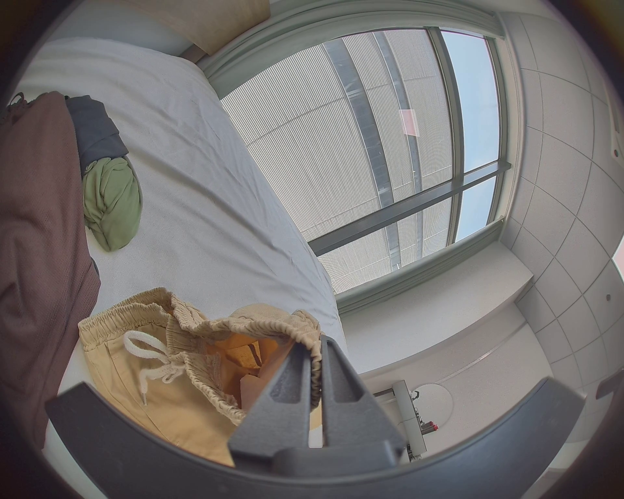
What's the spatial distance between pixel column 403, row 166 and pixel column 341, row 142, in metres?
Around 0.584 m, point to point.
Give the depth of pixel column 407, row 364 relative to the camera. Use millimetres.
1774 mm or so.
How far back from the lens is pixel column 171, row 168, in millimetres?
Somewhere near 276 mm.
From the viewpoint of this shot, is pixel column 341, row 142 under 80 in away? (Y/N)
Y
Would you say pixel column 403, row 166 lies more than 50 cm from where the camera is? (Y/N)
Y
